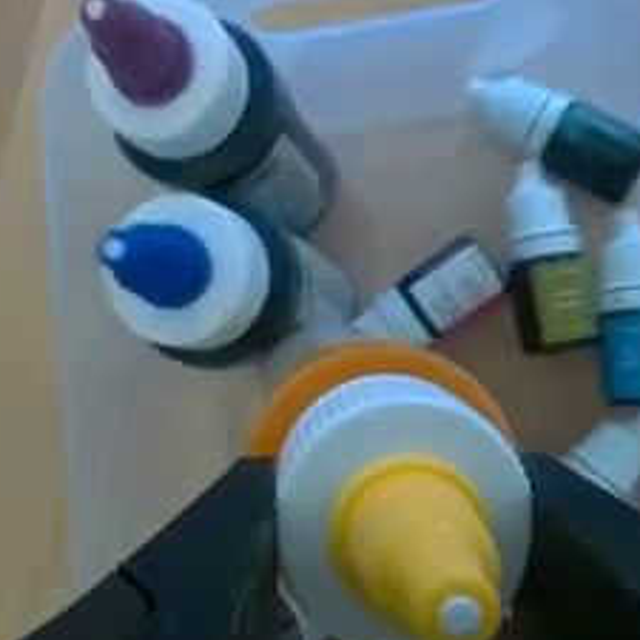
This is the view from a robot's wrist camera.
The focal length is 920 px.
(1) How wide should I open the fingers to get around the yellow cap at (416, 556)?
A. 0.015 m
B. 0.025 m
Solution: A.
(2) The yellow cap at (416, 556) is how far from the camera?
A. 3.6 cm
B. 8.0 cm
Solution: B.
